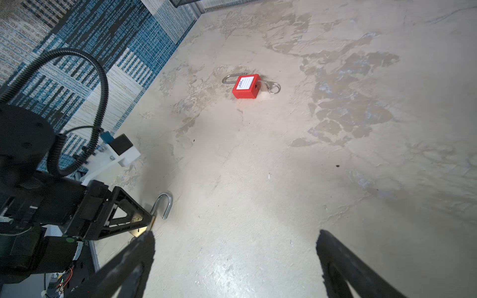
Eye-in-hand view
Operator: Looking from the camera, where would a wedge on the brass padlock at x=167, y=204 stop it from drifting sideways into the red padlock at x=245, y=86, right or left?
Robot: right
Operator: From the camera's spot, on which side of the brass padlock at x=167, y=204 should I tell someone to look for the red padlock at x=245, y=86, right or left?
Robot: right
